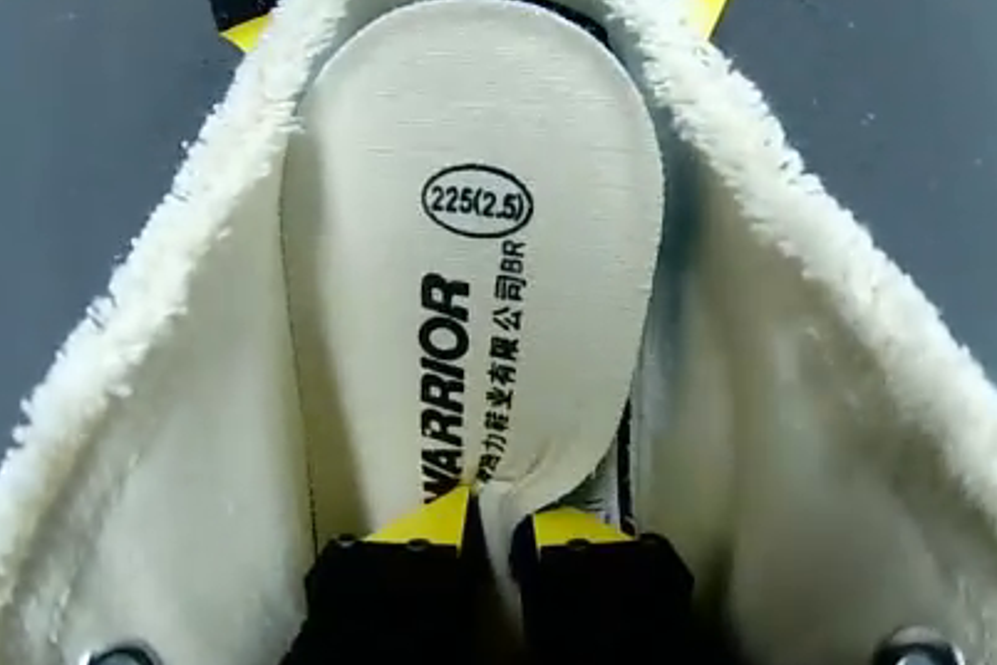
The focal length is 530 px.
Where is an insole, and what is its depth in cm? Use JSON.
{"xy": [472, 189], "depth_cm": 8.0}
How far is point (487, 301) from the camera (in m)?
0.085
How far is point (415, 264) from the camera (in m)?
0.084
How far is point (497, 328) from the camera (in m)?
0.086
